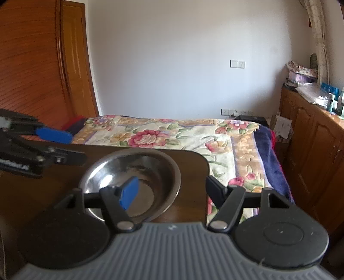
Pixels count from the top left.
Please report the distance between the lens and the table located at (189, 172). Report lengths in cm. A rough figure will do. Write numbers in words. Twenty-three centimetres.
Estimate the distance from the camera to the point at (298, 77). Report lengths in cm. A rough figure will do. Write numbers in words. One hundred sixteen centimetres.
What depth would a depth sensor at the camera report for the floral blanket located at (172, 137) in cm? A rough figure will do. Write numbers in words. One hundred six centimetres.
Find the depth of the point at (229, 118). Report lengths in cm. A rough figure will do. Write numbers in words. One hundred eighty-nine centimetres.
